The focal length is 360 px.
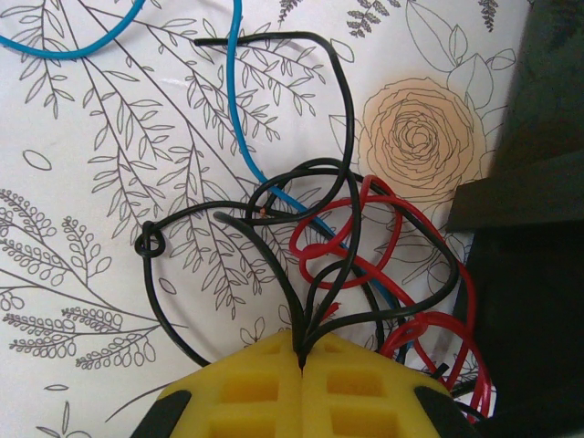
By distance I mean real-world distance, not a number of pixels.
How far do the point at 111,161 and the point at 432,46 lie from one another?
0.10 meters

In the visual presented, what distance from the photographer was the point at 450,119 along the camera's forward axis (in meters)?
0.11

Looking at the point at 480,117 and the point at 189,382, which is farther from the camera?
the point at 480,117

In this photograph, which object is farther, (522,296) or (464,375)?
(464,375)

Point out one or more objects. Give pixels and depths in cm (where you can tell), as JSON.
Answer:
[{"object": "blue cable", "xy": [233, 92]}, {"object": "black bin", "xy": [528, 301], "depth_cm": 8.0}]

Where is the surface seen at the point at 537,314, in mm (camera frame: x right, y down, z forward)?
(53, 21, 77)

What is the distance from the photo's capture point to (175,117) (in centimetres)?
9.8

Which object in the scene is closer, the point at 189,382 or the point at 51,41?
the point at 189,382

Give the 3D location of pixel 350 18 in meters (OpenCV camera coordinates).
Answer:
(0.017, -0.061, 0.107)

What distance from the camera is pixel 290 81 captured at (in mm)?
103

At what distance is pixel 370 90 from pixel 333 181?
0.03m

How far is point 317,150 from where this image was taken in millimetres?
103

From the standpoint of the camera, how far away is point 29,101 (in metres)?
0.09

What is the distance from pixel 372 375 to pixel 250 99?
78 mm

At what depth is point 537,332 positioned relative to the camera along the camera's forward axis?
0.249 feet

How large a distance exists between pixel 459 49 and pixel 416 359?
0.10 meters

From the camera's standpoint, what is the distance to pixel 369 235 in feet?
0.34

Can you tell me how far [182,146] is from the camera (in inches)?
3.85
